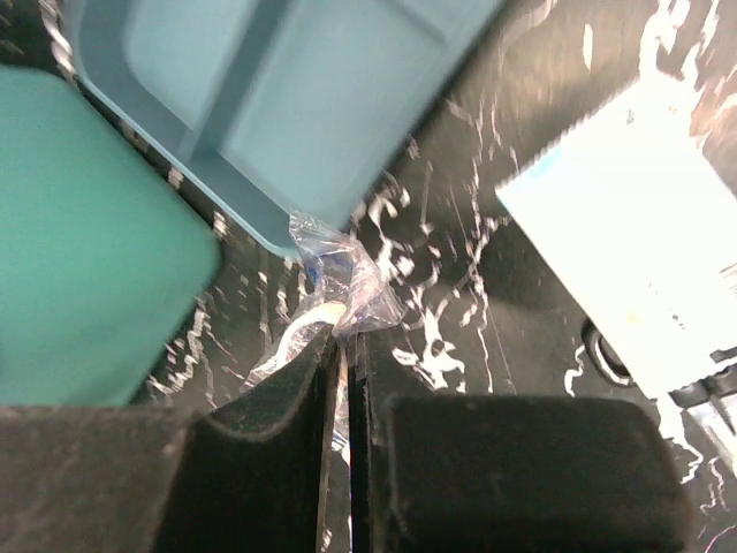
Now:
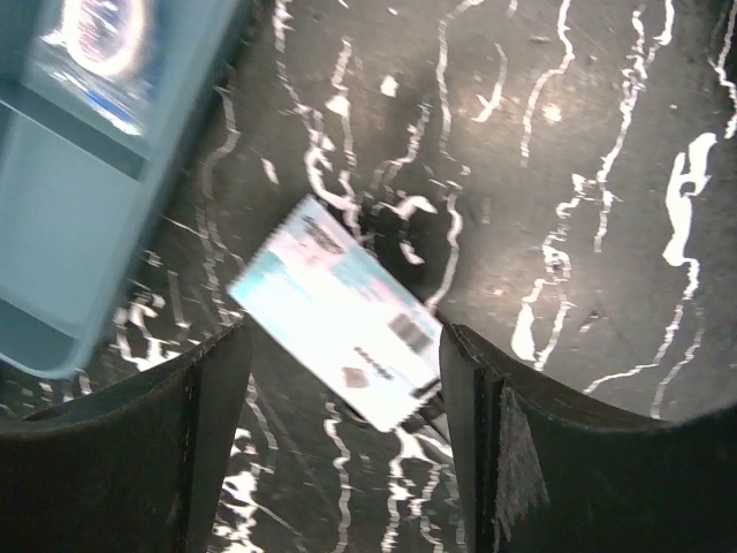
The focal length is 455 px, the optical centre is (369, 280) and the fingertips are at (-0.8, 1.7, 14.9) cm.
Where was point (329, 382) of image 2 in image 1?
[598, 320]
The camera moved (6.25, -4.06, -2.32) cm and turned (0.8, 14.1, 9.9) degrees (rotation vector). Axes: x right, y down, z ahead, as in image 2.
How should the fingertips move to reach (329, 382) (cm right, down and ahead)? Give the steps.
In image 1: (598, 320)
Lens distortion: small
Corrected for the turn = (598, 320) rotated by (-0.8, -14.1, -9.9) degrees = (475, 295)
Disparity in x = 475 - 329 = 146 px
Pixels from centre = 475 - 369 = 106 px
Depth = (focal length · move right - pixels from centre · move ahead) / disparity = (455 · 6.25 - 106 · (-2.32)) / 146 = (2843.75 - (-245.92)) / 146 = 3089.67 / 146 = 21.2 cm
Right of the camera = (x - centre x) · depth / focal length = (329 - 369) · 21.2 / 455 = -1.9 cm
Down from the camera = (y - centre y) · depth / focal length = (382 - 280) · 21.2 / 455 = 4.8 cm
Offset = (right, down, depth) - fingertips = (-1.9, 4.8, 21.2) - (-0.8, 1.7, 14.9) = (-1.1, 3.1, 6.3) cm
Is that point where the fingertips would close? no
